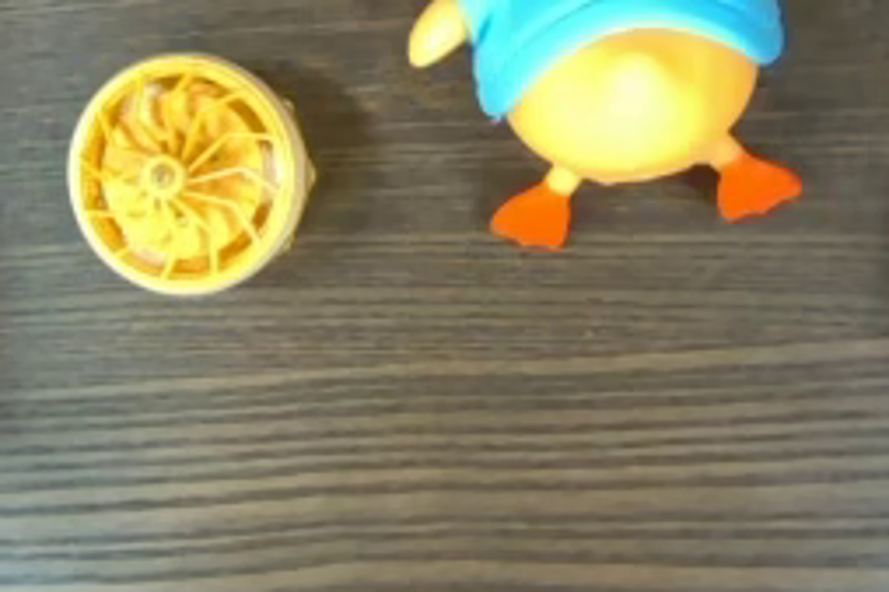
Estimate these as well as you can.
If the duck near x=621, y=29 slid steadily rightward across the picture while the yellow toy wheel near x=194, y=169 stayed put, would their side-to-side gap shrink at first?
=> No
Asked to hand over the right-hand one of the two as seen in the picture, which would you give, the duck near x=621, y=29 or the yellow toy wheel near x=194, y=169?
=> The duck
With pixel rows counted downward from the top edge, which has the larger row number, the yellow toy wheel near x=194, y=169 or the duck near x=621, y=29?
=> The yellow toy wheel
